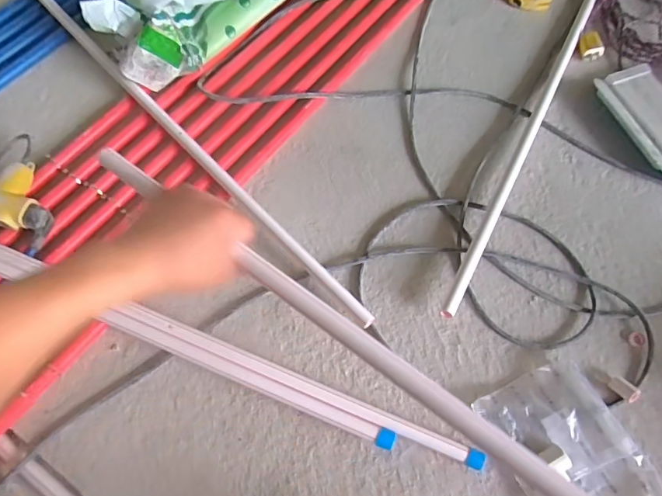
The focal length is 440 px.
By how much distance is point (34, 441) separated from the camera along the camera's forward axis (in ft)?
1.863

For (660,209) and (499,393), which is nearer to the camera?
(499,393)

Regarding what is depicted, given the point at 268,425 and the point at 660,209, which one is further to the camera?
the point at 660,209

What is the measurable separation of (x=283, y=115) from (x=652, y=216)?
624 millimetres

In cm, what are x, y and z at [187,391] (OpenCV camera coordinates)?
(-18.8, 19.3, 58.7)

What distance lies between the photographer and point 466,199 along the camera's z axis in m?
0.679

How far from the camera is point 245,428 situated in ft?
1.836

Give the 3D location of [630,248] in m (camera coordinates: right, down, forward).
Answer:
(0.462, 0.001, 0.648)

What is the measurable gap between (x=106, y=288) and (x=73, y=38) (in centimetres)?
73.1

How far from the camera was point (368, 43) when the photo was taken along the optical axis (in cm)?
86.6

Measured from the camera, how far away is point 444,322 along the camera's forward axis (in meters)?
0.610

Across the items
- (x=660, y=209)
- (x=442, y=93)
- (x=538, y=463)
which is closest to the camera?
(x=538, y=463)

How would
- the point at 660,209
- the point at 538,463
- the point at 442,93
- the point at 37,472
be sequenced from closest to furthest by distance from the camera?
the point at 538,463 < the point at 37,472 < the point at 660,209 < the point at 442,93

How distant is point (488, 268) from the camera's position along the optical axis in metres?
0.640

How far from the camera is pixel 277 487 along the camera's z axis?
0.525 m

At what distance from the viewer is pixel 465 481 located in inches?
20.14

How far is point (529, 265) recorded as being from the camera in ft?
2.107

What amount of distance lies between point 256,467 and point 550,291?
47.4 centimetres

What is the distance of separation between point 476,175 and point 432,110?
15.6 centimetres

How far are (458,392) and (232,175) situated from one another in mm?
480

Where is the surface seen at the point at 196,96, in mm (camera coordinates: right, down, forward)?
(-223, -251, 798)

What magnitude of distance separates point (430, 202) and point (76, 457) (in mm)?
596
